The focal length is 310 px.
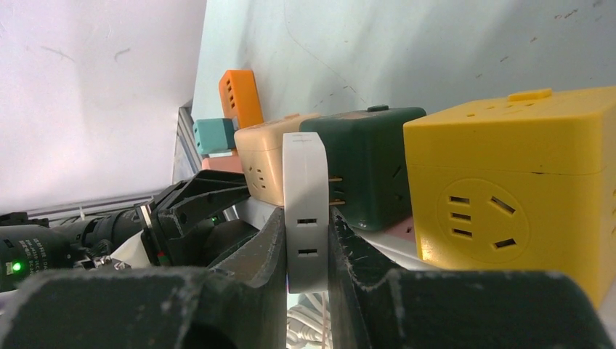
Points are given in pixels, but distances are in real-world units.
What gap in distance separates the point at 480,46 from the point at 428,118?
96mm

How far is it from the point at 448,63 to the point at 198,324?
20.9 cm

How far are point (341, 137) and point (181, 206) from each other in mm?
128

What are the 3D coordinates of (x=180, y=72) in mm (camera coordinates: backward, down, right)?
(-659, -219, -276)

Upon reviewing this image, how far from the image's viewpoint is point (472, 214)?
106 mm

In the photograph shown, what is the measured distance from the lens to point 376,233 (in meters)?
0.164

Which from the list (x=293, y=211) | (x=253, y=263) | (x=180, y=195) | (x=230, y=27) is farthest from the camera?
(x=230, y=27)

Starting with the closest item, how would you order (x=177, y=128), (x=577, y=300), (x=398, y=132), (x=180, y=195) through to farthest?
(x=577, y=300) < (x=398, y=132) < (x=180, y=195) < (x=177, y=128)

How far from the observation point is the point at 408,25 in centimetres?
21.6

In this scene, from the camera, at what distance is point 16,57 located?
50.1 cm

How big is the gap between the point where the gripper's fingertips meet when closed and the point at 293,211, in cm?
3.0

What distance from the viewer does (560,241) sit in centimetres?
8.9

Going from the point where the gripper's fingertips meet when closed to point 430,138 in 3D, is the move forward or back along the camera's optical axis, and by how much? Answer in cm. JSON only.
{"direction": "back", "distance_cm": 3.9}

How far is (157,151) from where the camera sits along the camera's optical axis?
77.9 centimetres

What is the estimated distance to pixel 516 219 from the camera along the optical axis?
0.096 m

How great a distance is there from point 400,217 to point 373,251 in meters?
0.086

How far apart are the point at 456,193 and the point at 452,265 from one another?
29 mm

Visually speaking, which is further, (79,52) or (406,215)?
(79,52)

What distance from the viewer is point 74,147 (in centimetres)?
65.9

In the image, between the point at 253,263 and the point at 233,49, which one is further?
the point at 233,49

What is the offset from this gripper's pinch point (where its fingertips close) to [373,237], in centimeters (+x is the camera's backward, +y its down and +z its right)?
(-1.3, 1.5, 3.3)

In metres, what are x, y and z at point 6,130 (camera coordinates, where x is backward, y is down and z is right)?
(-0.570, -0.083, -0.559)

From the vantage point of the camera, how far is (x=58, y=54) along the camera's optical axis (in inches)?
20.74

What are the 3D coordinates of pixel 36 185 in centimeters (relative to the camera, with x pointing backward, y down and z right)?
(-67.7, 2.2, -60.0)

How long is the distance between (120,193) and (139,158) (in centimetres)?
12.5

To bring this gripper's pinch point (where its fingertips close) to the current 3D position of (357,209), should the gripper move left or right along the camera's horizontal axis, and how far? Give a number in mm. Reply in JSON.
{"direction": "right", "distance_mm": 25}

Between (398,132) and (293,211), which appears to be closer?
(293,211)
